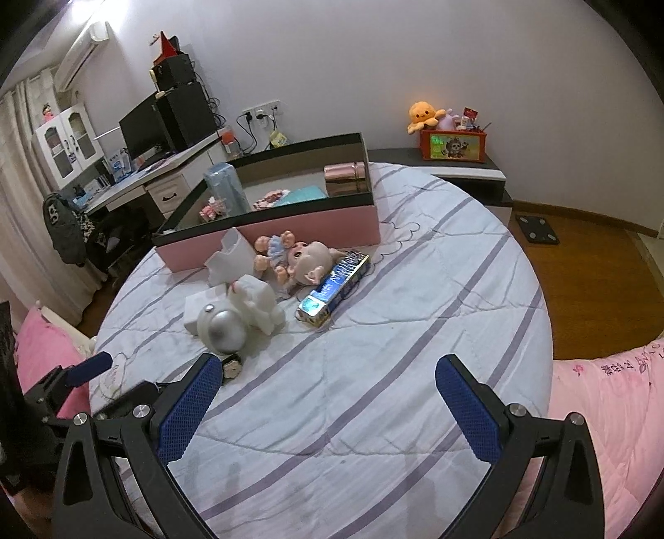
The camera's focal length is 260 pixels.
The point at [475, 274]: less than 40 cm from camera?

Yes.

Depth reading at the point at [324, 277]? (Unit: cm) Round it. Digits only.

22

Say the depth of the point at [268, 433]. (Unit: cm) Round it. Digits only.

15

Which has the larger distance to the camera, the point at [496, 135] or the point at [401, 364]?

point at [496, 135]

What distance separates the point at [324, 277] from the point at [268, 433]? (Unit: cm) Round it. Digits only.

13

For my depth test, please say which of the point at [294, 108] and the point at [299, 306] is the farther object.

point at [294, 108]

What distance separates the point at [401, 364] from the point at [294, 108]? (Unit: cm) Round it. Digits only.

147

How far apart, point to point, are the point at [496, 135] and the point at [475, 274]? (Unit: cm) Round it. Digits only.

142

